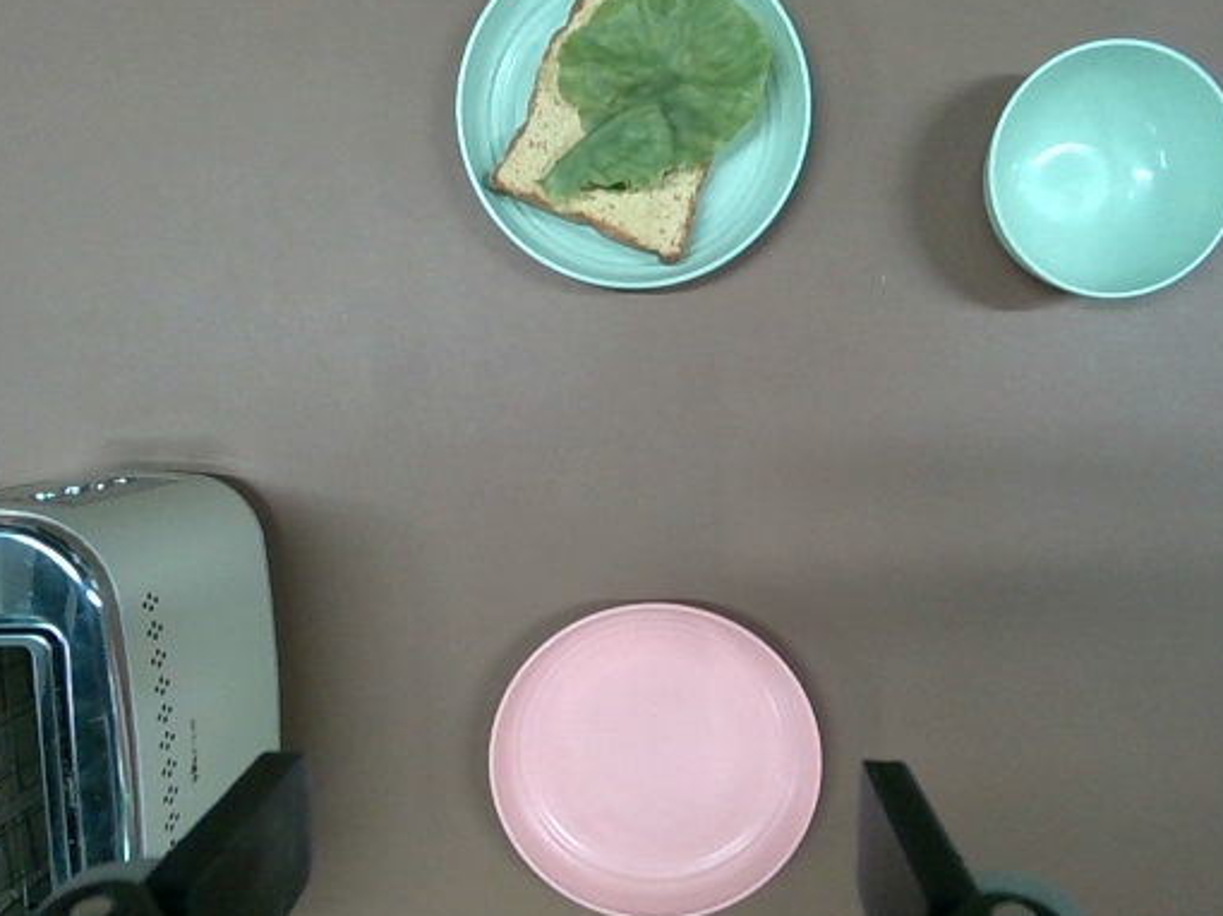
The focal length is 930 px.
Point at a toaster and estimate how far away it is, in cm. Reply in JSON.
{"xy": [80, 622], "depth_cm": 39.0}
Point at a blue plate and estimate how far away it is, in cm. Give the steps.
Position in the image: (751, 178)
Endpoints: (456, 107), (809, 107)
Size in pixels = 809 - 456 = 353 px
True size ~ 19.9 cm
Distance from the camera = focal length * true size / size in pixels = 930 * 19.9 / 353 = 52.4 cm
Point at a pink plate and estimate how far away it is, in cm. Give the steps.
Position in the image: (655, 737)
Endpoints: (490, 762), (818, 762)
Size in pixels = 818 - 490 = 328 px
True size ~ 19.8 cm
Distance from the camera = focal length * true size / size in pixels = 930 * 19.8 / 328 = 56.1 cm
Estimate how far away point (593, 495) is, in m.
0.562
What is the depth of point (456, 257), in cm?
55.0
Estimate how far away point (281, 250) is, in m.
0.552
